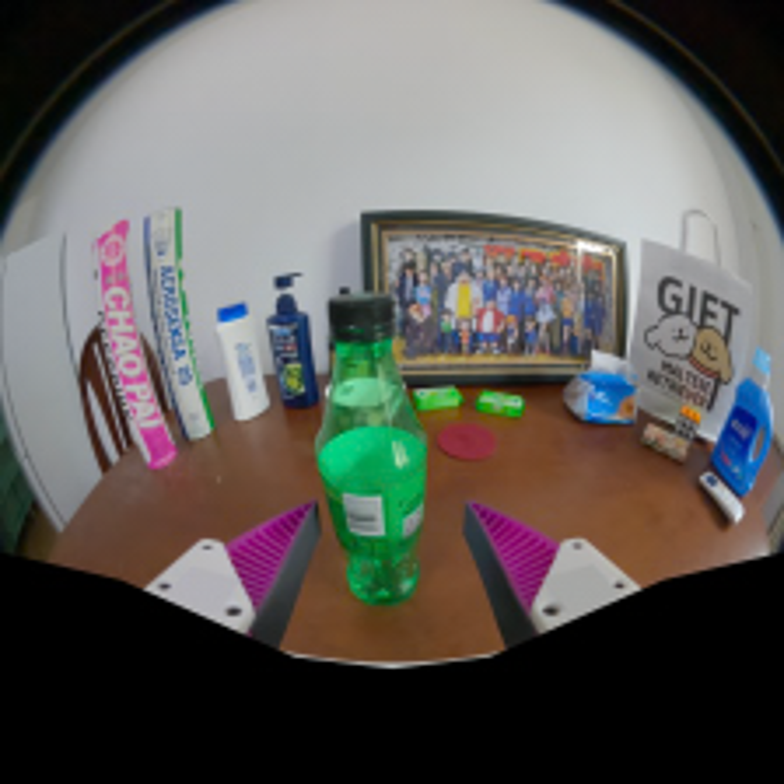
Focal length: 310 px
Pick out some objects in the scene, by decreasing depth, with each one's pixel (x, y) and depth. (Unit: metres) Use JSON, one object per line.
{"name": "framed group photo", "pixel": [477, 299], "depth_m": 0.576}
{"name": "small green packet", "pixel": [421, 397], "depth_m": 0.542}
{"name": "small green packet", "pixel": [488, 400], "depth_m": 0.521}
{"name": "dark blue pump bottle", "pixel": [288, 330], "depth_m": 0.491}
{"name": "white bottle", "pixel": [236, 330], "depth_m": 0.462}
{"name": "blue tissue pack", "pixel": [607, 397], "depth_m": 0.453}
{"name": "red round coaster", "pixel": [470, 442], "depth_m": 0.446}
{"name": "white green long box", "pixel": [162, 232], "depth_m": 0.311}
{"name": "green plastic bottle", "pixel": [369, 442], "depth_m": 0.149}

